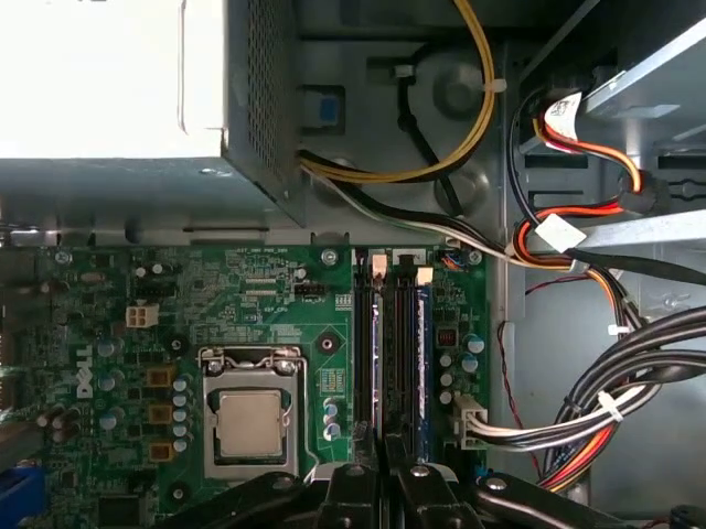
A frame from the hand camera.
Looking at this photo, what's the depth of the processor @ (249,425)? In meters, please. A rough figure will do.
0.21
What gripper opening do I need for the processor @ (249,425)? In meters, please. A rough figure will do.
0.03
